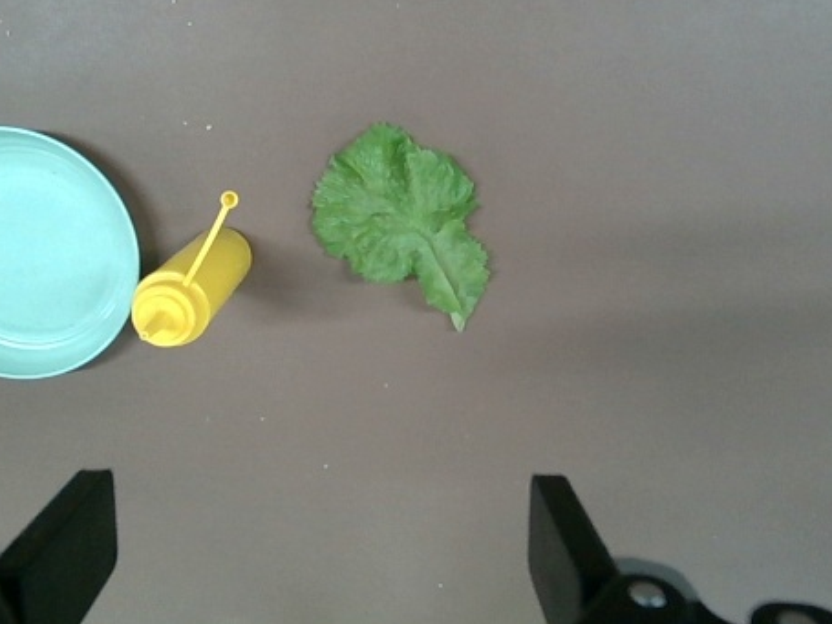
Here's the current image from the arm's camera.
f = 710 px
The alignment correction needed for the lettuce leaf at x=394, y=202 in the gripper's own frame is 1.1 inches right and 1.6 inches up.
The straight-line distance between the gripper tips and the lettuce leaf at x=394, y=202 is 15.1 inches.
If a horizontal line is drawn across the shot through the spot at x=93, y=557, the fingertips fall above it.
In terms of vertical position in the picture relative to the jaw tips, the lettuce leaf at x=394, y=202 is further up.
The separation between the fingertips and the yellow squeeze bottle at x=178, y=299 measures 10.5 inches.
